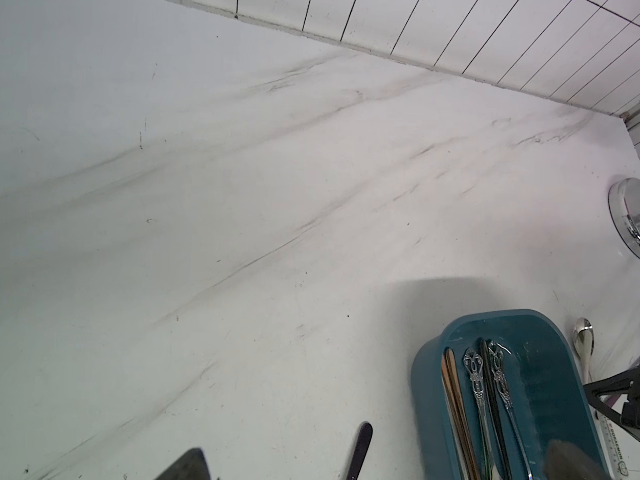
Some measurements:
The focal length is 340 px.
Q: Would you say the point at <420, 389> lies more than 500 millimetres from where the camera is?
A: No
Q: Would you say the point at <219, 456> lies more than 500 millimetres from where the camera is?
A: No
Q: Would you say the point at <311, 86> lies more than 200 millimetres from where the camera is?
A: Yes
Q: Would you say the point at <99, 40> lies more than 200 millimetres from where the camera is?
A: Yes
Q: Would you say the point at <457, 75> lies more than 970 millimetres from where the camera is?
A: No
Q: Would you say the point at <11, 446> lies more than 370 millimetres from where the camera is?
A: No
